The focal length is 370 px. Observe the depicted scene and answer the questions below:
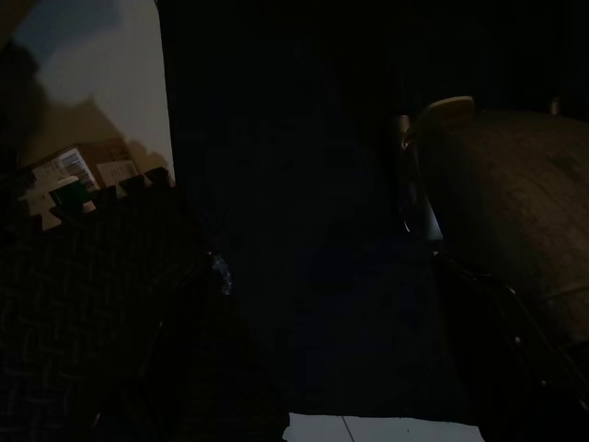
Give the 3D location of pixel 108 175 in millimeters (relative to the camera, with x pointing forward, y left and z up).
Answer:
(535, 263, 61)

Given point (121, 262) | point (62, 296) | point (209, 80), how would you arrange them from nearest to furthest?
point (62, 296), point (121, 262), point (209, 80)

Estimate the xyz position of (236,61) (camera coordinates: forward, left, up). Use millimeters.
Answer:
(598, 91, 249)

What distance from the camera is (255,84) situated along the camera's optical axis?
0.60m

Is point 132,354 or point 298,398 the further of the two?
point 298,398

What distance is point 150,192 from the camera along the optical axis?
58.9 cm

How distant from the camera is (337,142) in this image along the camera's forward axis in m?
0.62

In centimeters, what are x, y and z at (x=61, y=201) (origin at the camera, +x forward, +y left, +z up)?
(47.1, 29.1, 2.1)

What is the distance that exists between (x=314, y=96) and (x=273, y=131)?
0.09m

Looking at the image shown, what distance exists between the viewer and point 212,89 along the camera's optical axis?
0.61 meters

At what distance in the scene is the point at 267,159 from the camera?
63.6cm

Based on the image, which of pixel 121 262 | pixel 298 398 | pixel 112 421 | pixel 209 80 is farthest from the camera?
pixel 298 398

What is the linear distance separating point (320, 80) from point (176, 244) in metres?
0.35

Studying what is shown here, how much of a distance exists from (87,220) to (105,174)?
0.08 meters

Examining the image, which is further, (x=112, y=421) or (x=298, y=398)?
(x=298, y=398)

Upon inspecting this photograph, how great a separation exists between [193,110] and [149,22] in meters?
0.14

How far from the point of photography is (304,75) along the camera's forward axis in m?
0.60

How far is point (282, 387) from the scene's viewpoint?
2.600 ft

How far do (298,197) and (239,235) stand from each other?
12.8 cm

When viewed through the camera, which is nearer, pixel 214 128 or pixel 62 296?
pixel 62 296

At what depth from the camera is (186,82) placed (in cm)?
60.6

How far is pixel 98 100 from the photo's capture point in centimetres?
60.5

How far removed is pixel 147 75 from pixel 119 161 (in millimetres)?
146
